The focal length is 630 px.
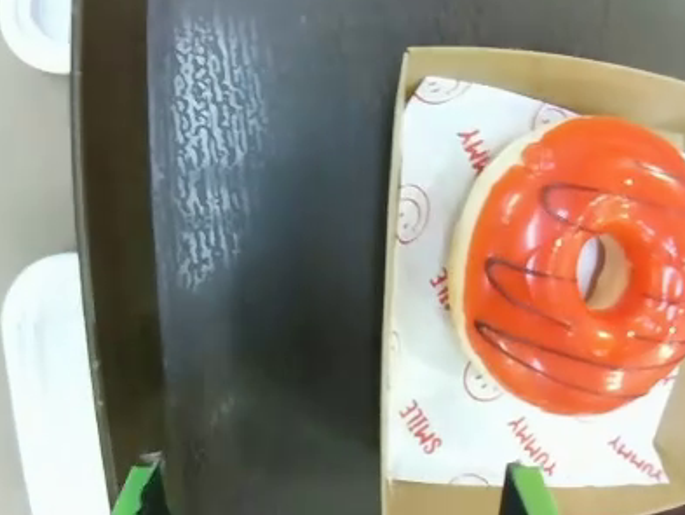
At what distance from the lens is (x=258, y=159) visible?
0.194 metres

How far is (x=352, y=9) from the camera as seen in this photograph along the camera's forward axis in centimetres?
19.4

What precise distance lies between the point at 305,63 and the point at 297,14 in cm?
1.6

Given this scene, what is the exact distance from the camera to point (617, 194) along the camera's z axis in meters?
0.172

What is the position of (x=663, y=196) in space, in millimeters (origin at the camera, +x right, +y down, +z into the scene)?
(96, -20, 173)

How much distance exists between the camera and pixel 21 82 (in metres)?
0.349

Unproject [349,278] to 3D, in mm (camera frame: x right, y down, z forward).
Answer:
(2, 7, 205)

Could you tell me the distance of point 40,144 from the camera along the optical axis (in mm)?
357

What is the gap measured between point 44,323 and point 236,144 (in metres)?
0.234

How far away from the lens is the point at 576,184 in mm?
171

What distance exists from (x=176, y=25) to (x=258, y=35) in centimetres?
2.6

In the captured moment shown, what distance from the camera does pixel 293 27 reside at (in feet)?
0.627

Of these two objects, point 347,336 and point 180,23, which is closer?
point 180,23

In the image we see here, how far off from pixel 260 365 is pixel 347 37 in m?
0.110

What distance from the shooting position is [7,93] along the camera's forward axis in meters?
0.348

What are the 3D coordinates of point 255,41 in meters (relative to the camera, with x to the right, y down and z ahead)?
(-0.027, -0.068, 0.190)

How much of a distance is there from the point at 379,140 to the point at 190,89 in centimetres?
6.1

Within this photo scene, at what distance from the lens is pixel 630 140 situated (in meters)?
0.174

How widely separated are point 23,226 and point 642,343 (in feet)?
1.138
